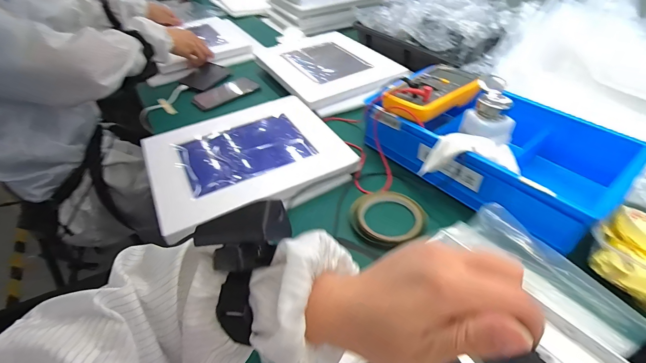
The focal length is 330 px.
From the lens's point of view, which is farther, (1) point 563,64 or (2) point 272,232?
(1) point 563,64

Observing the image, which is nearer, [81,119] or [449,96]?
[449,96]

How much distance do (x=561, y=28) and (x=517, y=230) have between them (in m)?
0.49

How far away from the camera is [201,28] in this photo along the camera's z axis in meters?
1.06

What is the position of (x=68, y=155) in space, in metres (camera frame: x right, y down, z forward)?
(-0.592, -0.061, 0.761)

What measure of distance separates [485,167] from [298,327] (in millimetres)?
334

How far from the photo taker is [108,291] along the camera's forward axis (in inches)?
8.62

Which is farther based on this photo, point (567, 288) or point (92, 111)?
point (92, 111)

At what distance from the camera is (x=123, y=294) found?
0.737 ft

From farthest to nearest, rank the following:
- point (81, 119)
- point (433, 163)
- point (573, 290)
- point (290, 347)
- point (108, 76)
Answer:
point (81, 119), point (108, 76), point (433, 163), point (573, 290), point (290, 347)

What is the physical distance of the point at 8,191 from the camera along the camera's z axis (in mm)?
733

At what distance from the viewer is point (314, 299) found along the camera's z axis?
202 millimetres

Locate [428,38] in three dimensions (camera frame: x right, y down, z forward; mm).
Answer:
(238, -322, 736)

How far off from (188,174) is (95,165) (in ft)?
1.54

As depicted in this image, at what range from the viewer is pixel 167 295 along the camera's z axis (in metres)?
0.23

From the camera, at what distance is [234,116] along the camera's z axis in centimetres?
63.9

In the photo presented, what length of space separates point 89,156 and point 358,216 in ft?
2.38

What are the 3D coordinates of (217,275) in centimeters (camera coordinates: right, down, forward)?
(-7.6, 6.7, 23.5)

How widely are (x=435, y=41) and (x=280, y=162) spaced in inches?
17.46

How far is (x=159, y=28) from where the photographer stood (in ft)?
2.42

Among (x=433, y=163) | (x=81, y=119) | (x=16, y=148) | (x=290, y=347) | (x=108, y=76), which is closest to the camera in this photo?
(x=290, y=347)

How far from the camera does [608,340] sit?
12.07 inches

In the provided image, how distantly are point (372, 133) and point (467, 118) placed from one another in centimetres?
14.5
